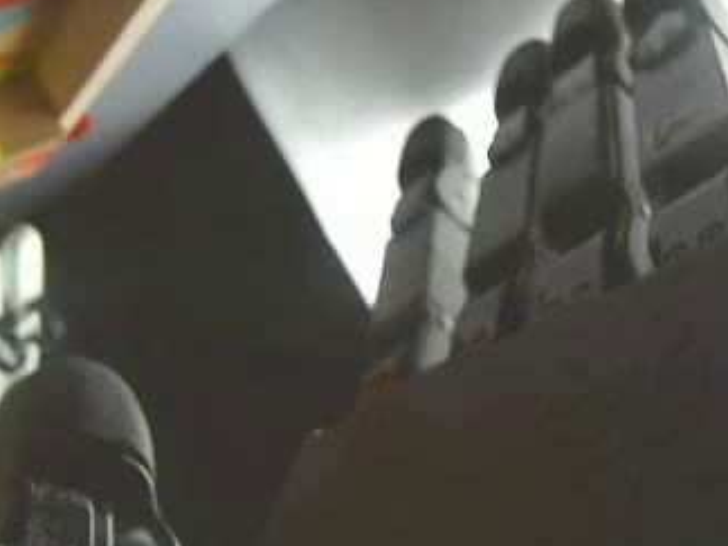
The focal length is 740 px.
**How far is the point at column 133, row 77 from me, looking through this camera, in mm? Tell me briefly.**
About 445 mm from the camera.

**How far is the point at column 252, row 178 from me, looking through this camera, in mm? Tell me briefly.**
About 698 mm from the camera.

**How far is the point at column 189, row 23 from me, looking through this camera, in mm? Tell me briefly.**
About 388 mm from the camera.

